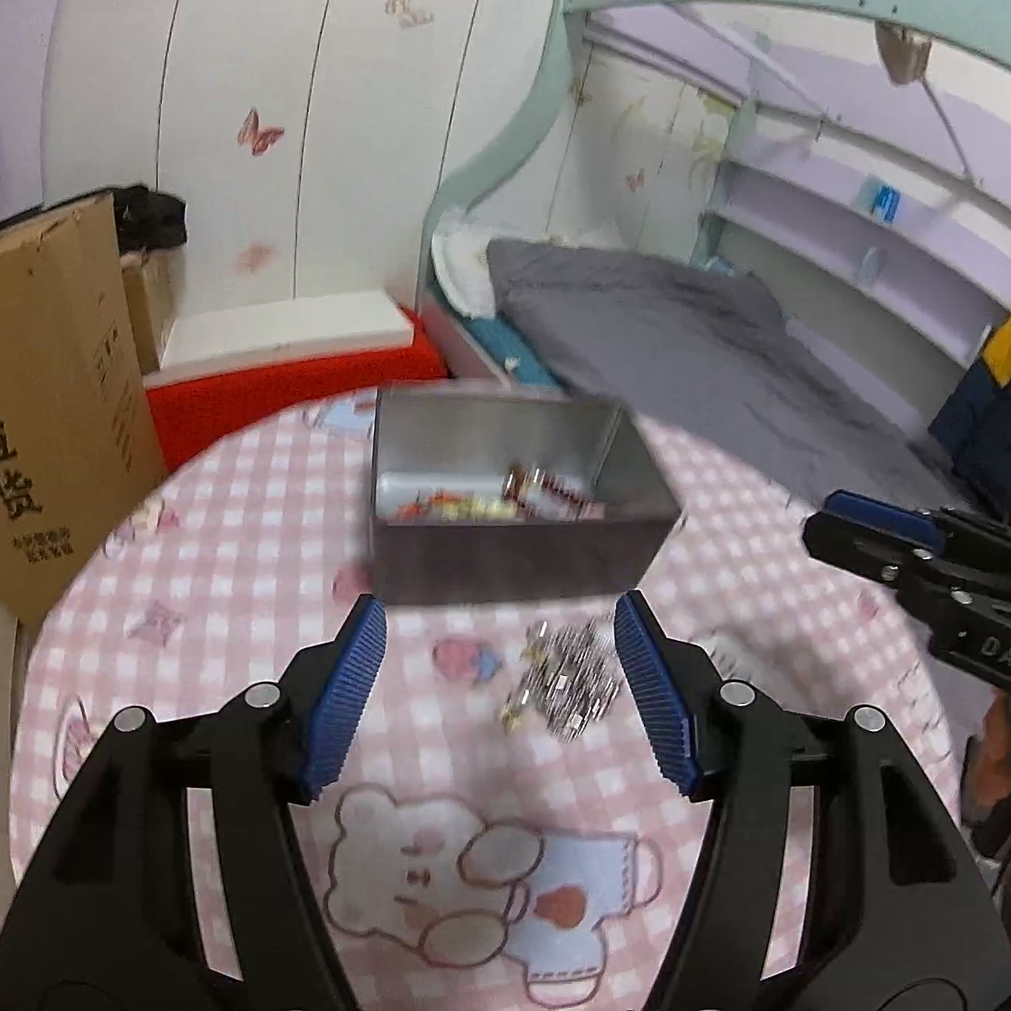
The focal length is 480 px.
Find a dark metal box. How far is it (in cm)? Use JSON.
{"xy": [439, 436], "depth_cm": 27.0}
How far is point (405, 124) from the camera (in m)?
1.001
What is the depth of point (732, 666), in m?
0.226
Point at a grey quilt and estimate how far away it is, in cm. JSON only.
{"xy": [697, 349], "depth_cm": 104.8}
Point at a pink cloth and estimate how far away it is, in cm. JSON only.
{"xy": [507, 872], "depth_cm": 13.9}
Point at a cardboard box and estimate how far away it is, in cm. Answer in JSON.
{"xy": [145, 271], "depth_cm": 71.2}
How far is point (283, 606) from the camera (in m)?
0.210
